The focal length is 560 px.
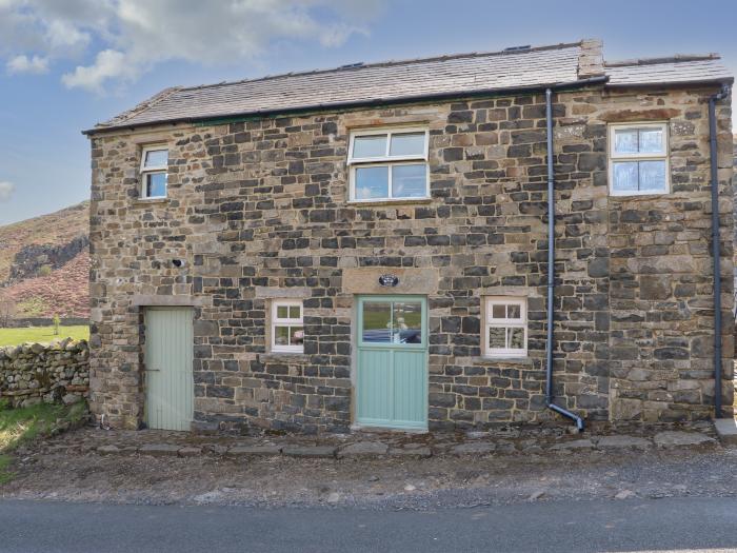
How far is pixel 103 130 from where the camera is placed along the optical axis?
10648 millimetres

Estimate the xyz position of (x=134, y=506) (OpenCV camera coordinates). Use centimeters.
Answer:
(-285, 279, 675)

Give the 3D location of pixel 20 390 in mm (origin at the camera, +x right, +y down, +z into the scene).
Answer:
(-7310, 2389, 11672)

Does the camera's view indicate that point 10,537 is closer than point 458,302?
Yes

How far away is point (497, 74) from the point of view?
9438 mm

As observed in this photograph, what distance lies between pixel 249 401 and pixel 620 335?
241 inches

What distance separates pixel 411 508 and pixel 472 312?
11.2 ft

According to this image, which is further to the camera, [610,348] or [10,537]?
[610,348]

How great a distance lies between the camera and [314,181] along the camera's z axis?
9367 mm

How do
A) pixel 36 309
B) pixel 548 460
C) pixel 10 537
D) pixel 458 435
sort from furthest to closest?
1. pixel 36 309
2. pixel 458 435
3. pixel 548 460
4. pixel 10 537

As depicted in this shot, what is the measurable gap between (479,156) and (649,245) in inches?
110

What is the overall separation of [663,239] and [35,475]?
32.6 ft

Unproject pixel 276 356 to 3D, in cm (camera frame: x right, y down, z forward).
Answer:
(-158, 137, 952)

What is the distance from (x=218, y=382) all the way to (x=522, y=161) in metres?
6.36

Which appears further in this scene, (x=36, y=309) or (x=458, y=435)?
(x=36, y=309)

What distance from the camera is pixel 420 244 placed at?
8.84m

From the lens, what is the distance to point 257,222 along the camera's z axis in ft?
31.7

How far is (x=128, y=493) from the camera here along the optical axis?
23.8 feet

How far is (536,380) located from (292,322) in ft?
13.5

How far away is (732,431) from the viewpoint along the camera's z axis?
7.28m

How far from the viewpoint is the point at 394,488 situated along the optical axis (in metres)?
6.72

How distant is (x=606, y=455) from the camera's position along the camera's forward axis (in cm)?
714

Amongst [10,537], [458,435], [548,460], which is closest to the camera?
[10,537]
